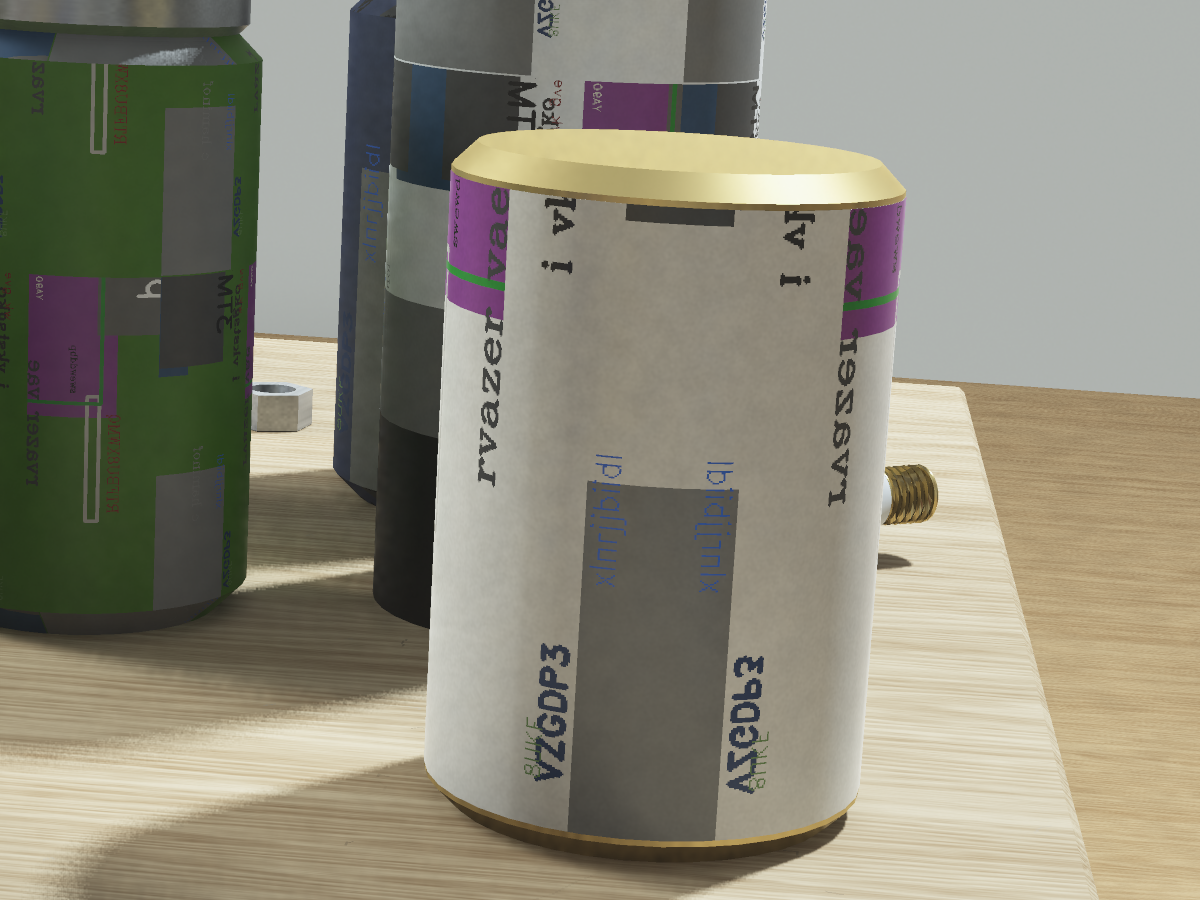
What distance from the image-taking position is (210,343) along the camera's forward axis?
54.4 centimetres

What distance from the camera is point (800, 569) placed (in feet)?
1.420

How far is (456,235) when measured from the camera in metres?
0.441

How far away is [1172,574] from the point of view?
366.8cm

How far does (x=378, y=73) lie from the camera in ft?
2.115

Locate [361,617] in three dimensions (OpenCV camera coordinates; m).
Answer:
(-0.049, 0.035, 0.572)

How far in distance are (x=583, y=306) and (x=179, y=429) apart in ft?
0.480

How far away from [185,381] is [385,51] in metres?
0.133

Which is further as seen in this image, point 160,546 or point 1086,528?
point 1086,528

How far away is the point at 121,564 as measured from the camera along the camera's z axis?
54.1 cm

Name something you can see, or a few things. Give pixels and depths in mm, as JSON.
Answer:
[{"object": "can", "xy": [659, 488], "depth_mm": 423}]

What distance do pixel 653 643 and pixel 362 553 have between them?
0.679ft

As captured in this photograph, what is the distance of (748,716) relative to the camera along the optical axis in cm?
43.4

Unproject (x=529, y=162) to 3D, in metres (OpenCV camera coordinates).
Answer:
(-0.011, -0.044, 0.426)

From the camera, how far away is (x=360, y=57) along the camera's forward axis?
65.2 centimetres

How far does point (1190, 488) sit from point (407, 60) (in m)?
3.786

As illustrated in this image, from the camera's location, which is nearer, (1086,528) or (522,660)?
(522,660)

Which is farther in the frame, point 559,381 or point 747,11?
point 747,11
